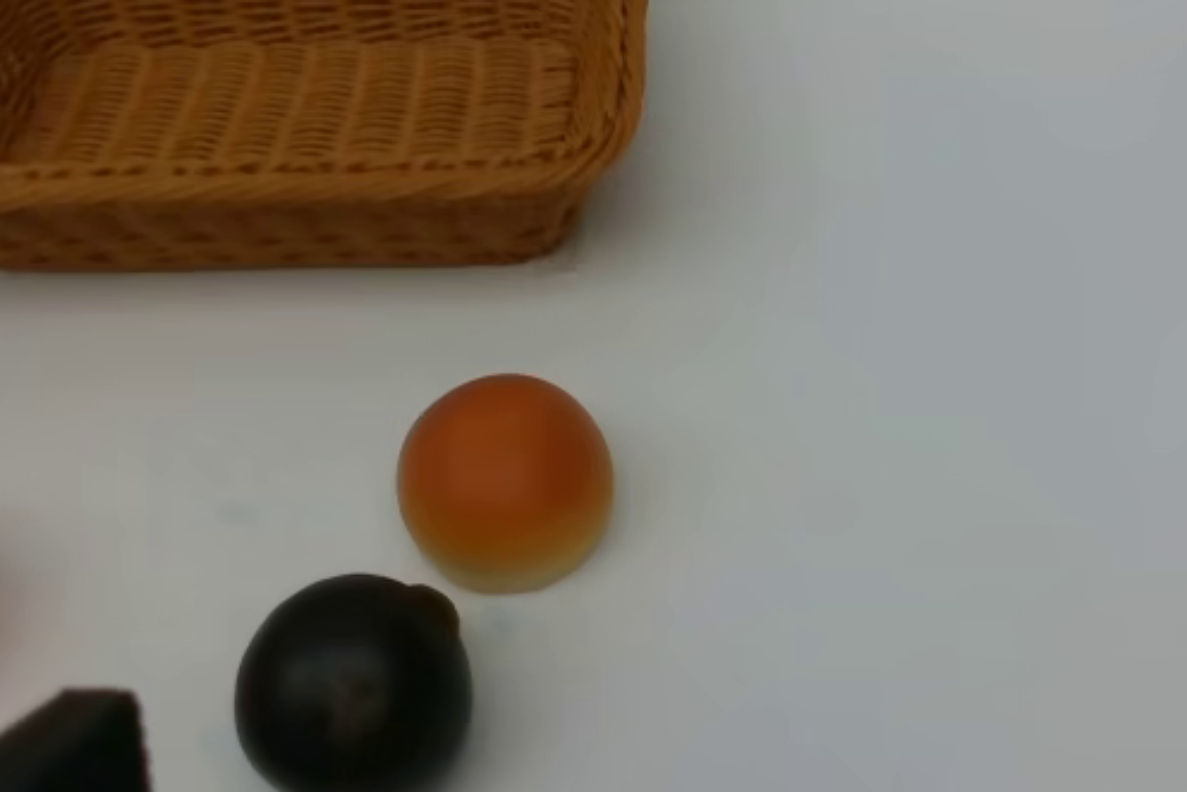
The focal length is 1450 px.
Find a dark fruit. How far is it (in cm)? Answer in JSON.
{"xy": [352, 702], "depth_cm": 37.0}
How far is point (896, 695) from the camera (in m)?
0.422
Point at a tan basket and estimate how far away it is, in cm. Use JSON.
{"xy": [278, 80], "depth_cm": 65.1}
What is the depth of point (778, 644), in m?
0.435
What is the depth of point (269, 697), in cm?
37.1
